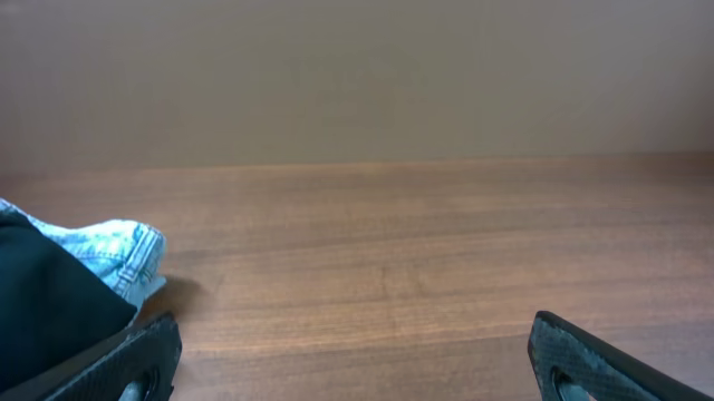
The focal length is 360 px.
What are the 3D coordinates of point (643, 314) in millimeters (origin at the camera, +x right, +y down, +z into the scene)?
(265, 105, 332)

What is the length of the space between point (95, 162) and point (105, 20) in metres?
0.222

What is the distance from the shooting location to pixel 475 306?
1.109 ft

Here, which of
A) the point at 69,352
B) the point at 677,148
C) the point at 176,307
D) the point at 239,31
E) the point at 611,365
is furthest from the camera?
the point at 677,148

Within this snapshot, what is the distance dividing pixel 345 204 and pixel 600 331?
1.032ft

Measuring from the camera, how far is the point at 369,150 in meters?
0.618

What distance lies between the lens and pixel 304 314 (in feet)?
1.072

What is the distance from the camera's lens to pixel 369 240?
0.428 meters

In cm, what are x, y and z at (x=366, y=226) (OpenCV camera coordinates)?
(1.1, 3.1, 45.2)

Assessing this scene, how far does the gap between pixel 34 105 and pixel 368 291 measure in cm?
57.0

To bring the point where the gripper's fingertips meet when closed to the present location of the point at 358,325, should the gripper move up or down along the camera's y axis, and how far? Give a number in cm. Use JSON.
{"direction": "down", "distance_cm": 7.5}

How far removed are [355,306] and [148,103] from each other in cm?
44.7

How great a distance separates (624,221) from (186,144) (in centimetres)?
64.6

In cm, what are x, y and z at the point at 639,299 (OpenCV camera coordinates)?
(27.5, 9.5, 34.9)

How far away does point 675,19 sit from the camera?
564mm

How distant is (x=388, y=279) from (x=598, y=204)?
34.9cm

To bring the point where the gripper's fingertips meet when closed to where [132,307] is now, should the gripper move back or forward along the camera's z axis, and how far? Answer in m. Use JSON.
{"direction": "forward", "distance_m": 0.161}

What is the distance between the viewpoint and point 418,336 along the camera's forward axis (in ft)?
1.009

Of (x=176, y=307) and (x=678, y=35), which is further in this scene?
(x=678, y=35)

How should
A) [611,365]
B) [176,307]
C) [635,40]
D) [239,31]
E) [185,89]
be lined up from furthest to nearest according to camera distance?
[635,40] > [185,89] > [239,31] > [176,307] > [611,365]

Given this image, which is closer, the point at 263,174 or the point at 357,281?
the point at 357,281

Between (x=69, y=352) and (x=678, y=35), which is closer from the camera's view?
(x=69, y=352)

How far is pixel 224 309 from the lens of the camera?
1.085ft

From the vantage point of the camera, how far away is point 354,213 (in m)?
0.481

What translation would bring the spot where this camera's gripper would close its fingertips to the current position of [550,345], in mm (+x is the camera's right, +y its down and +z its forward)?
(47, 1, -10)

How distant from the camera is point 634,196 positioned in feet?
1.757

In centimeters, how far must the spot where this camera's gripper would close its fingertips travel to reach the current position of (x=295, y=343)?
22.6
